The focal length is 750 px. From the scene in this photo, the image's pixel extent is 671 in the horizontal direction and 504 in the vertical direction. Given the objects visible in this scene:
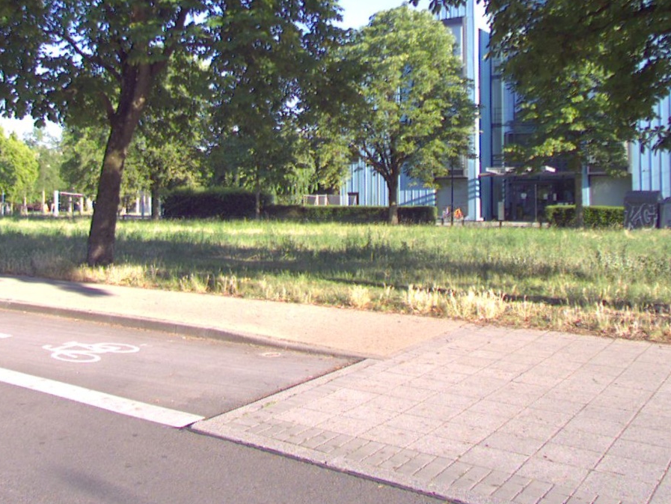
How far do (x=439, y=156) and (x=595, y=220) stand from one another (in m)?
9.58

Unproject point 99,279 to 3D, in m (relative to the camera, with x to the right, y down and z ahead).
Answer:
(-3.78, 0.45, 11.67)

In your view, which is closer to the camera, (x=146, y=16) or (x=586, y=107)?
(x=146, y=16)

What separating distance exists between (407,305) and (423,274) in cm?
309

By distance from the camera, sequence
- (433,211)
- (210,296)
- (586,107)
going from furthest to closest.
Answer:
(433,211) → (586,107) → (210,296)

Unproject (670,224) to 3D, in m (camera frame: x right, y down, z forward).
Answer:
(13.05, -1.18, 31.82)

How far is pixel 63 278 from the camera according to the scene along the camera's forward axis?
11.8 meters

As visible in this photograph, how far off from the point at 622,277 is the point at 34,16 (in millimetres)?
10789

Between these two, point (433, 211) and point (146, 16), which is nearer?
point (146, 16)

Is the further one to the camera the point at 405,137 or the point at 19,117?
the point at 405,137

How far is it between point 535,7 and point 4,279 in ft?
31.6

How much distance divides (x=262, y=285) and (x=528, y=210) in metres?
43.9

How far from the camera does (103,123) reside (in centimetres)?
1512

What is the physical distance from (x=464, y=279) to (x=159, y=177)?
1350 inches

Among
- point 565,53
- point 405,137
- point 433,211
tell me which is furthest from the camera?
point 433,211

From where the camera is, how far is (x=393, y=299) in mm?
9296

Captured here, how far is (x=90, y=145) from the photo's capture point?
137ft

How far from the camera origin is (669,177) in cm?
4433

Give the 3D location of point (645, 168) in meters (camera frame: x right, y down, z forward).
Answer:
(17.23, -4.67, 44.87)

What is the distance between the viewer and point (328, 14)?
40.0ft

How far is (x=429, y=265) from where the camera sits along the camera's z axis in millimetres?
14051

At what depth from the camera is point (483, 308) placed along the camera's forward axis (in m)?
8.58

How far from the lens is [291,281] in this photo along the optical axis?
10918 mm
